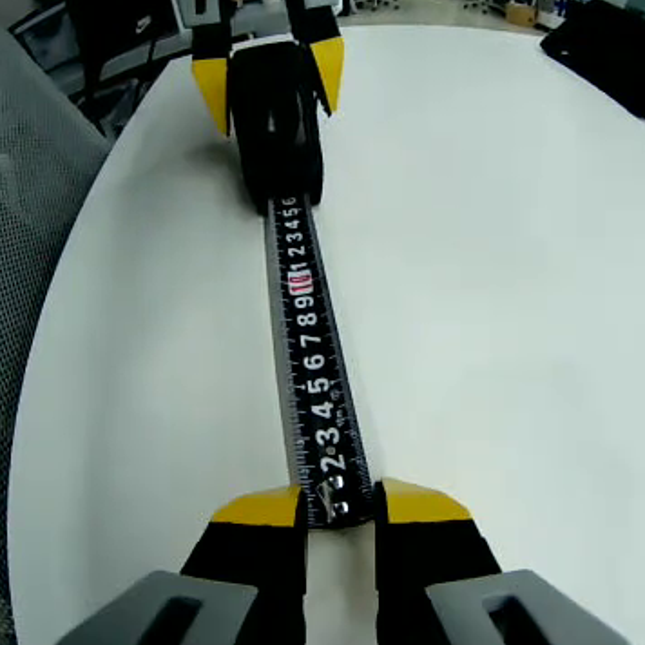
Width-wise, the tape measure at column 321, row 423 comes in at 0.025 m.
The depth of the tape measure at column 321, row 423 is 0.133 m.
